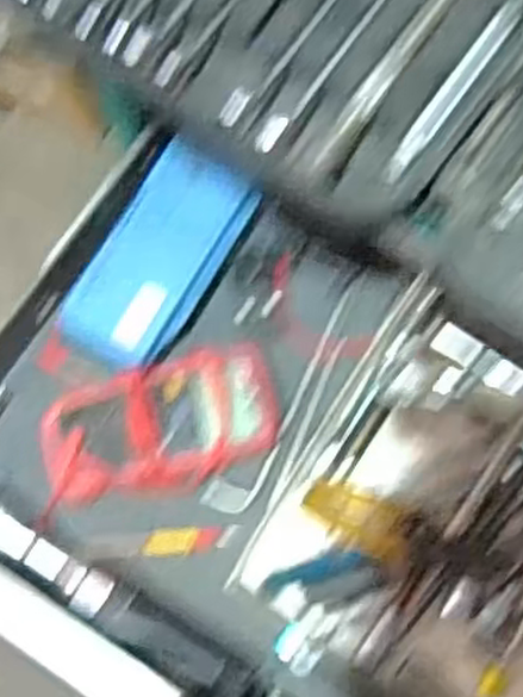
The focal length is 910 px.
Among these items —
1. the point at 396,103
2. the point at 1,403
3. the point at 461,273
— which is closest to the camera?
the point at 461,273

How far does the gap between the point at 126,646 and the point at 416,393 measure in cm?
29.3

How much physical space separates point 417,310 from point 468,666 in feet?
0.91

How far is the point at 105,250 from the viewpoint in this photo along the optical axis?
2.396ft

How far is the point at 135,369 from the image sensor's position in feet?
2.30

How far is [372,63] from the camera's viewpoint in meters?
0.55

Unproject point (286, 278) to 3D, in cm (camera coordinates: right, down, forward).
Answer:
(2.1, -5.8, 76.1)

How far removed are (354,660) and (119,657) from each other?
0.17 metres

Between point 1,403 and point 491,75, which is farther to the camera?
point 1,403

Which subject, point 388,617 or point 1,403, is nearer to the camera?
point 388,617

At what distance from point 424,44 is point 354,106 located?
6.2 cm

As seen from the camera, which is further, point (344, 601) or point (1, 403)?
point (1, 403)

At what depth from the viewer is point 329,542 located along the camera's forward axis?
698 mm

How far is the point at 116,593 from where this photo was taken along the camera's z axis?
2.208 ft

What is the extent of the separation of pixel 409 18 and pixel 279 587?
0.41 metres

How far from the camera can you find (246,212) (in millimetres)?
735

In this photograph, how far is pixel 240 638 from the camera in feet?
2.22

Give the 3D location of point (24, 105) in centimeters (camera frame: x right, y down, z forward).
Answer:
(-38.1, -39.1, 150.9)

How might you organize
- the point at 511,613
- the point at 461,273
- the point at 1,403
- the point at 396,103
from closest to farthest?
the point at 461,273 < the point at 396,103 < the point at 511,613 < the point at 1,403

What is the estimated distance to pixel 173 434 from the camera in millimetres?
692

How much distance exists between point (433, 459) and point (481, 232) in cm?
25.6

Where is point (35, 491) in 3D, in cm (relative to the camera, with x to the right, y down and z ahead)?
(-18.4, 11.7, 74.7)

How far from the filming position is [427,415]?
719 millimetres
